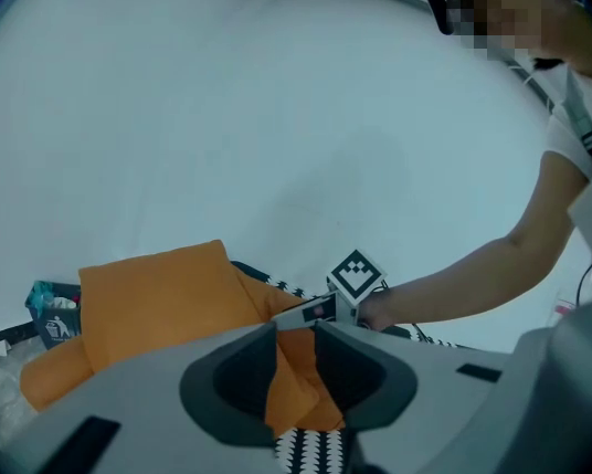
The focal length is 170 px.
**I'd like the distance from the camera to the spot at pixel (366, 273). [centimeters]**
22.2 centimeters.

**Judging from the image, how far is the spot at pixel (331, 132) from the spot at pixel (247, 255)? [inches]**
22.8 inches.

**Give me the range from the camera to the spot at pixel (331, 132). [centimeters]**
57.8 centimeters.

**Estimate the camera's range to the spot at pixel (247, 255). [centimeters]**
62.7 centimeters.

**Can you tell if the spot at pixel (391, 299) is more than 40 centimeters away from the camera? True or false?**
False.

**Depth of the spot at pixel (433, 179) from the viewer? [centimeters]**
53.3 centimeters.

